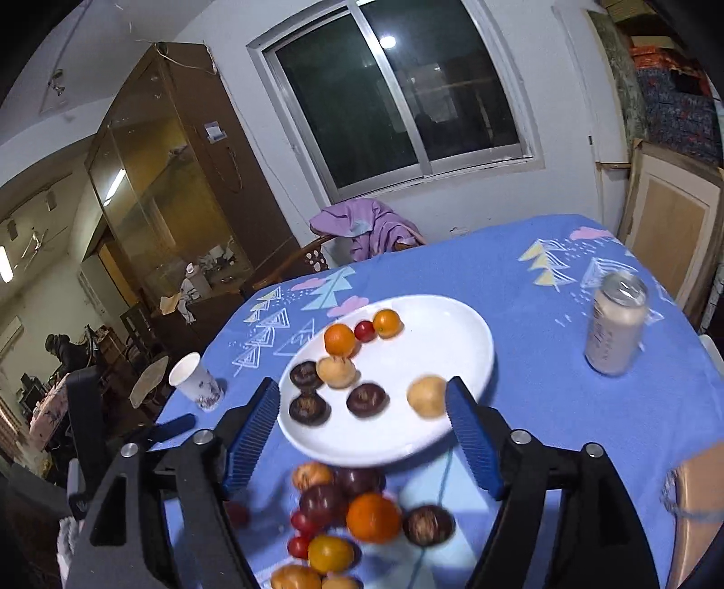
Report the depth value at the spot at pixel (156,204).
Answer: It's about 45.8 inches away.
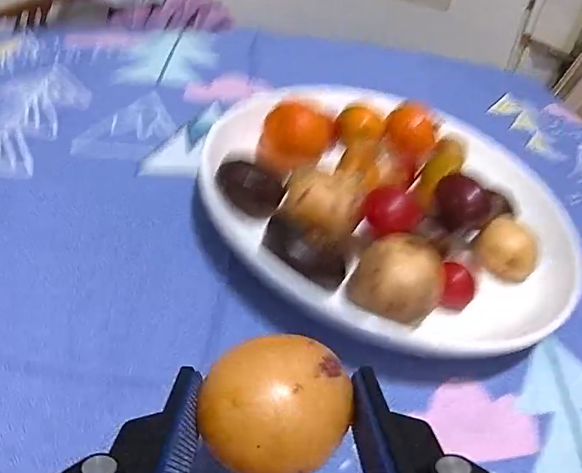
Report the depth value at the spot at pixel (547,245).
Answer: It's about 11.2 inches away.
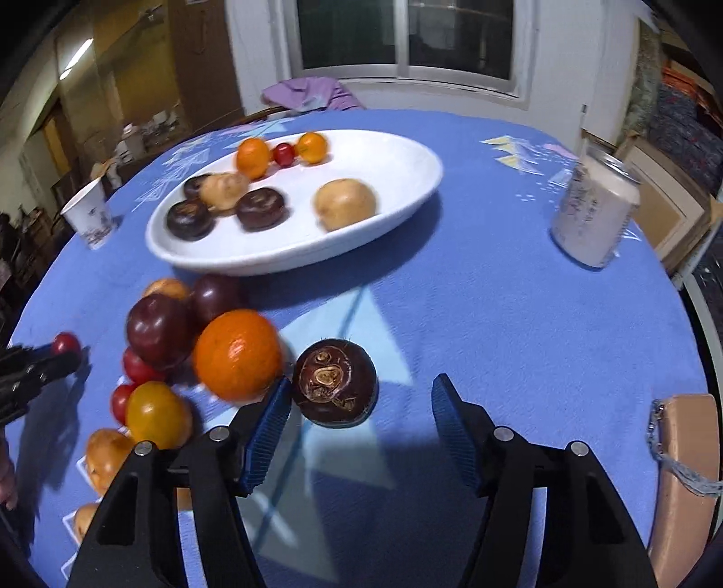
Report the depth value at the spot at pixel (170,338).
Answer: It's about 4.3 inches away.
